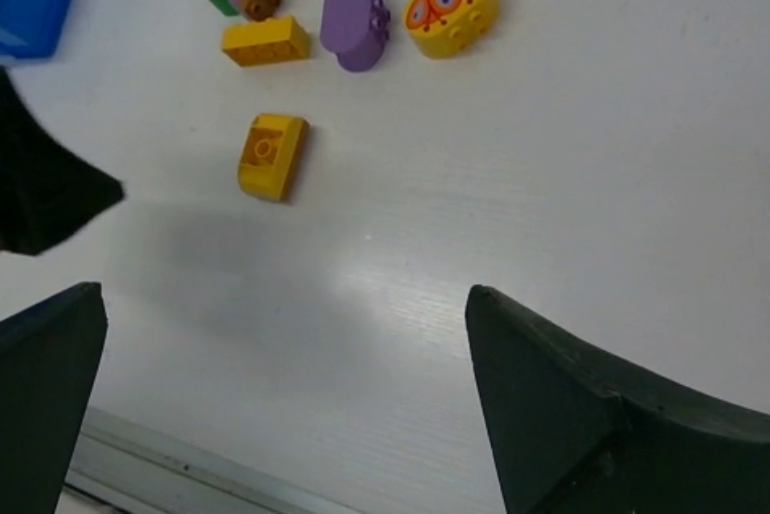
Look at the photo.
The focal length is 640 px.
Operator: Trimming a strip off just one side edge, which side, right or left, would you crop to cut out the yellow lego at <452, 8> but keep the yellow block at <270, 41>?
a) left
b) right
Robot: b) right
Operator: If the yellow block at <270, 41> and the yellow lego at <452, 8> swapped places, which one would move leftward in the picture, the yellow lego at <452, 8> or the yellow block at <270, 41>?
a) the yellow lego
b) the yellow block
Robot: a) the yellow lego
